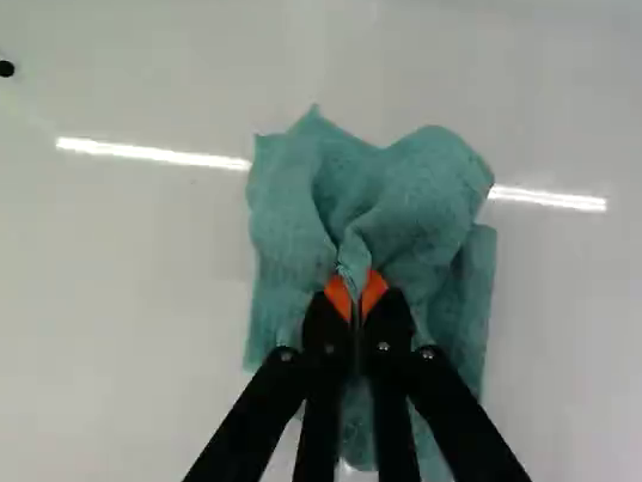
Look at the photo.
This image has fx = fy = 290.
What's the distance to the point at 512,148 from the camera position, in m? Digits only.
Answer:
0.217
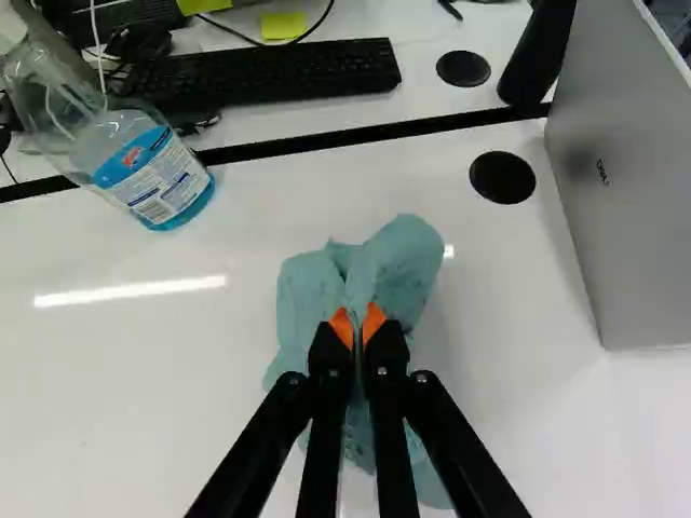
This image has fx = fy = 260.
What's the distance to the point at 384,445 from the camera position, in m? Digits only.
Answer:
0.095
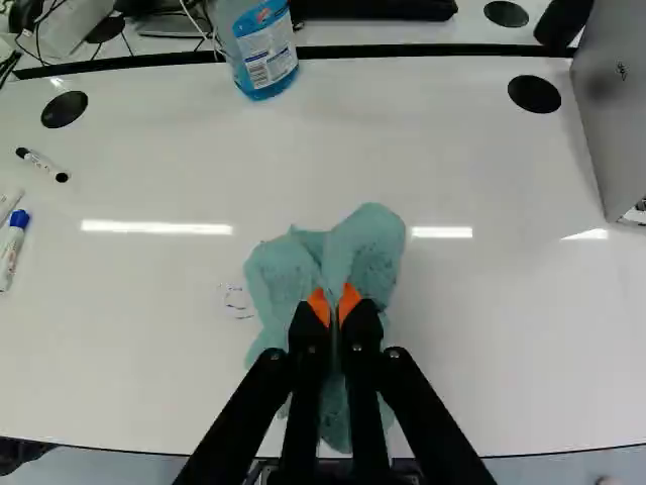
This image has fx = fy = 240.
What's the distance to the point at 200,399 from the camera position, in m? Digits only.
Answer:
0.267
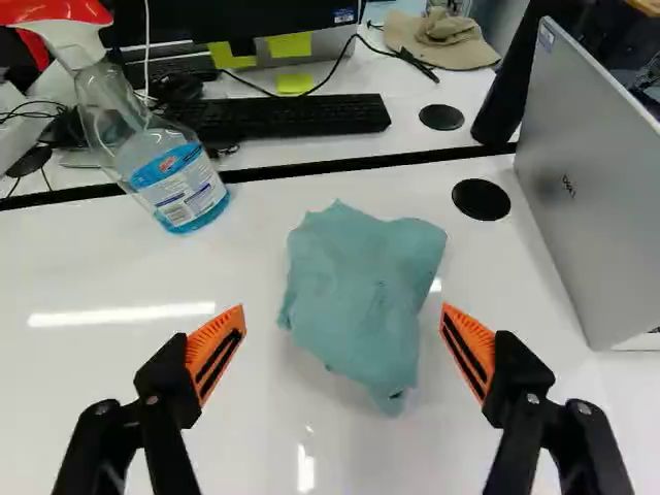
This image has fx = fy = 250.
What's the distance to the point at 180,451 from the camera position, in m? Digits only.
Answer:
0.086
